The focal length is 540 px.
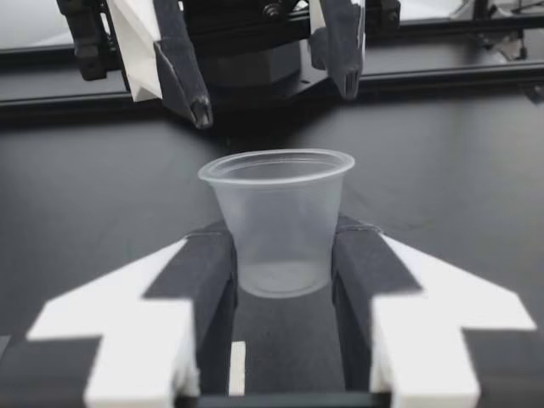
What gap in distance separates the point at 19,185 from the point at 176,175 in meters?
0.14

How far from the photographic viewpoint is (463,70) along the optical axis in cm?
59.4

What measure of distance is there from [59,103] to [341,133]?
1.019ft

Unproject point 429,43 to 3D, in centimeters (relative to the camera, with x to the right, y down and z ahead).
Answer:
(18.0, -20.2, 69.4)

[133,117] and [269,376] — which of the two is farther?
[133,117]

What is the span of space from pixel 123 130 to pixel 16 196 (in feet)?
0.42

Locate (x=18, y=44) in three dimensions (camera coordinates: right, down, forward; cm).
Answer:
(-40.4, -23.4, 80.7)

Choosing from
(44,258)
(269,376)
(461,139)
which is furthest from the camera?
(461,139)

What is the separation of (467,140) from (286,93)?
0.19 meters

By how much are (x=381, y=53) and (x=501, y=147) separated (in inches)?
9.67

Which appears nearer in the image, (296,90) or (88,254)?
(88,254)

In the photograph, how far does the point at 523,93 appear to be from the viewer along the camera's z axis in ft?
1.88

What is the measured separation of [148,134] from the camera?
552mm

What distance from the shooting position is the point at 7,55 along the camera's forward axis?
0.72 metres

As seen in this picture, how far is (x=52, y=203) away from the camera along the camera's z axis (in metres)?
0.47

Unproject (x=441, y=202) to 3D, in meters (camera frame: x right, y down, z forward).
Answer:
(0.122, 0.001, 0.433)

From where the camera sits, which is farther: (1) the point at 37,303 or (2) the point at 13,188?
(2) the point at 13,188

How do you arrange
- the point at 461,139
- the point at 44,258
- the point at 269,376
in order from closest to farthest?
the point at 269,376, the point at 44,258, the point at 461,139

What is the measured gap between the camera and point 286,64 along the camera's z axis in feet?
1.93

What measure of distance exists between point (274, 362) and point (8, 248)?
0.785ft

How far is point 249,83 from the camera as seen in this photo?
0.59 metres

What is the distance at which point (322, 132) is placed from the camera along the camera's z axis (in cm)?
53.2

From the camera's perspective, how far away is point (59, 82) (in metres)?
0.67
